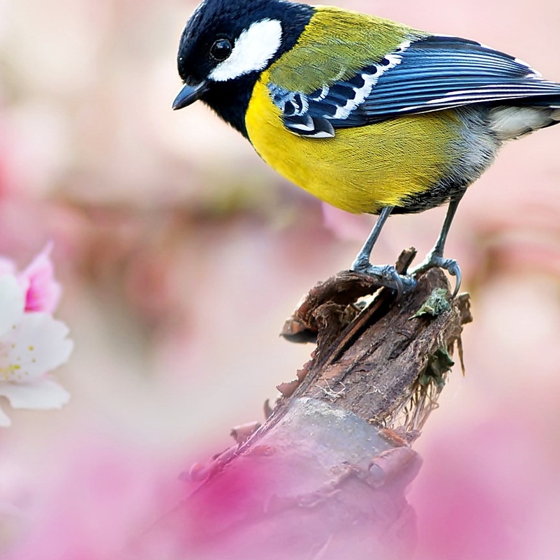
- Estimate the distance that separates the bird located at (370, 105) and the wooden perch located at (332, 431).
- 4 inches
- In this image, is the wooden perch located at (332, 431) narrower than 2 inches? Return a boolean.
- true
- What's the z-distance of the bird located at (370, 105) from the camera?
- 14 inches
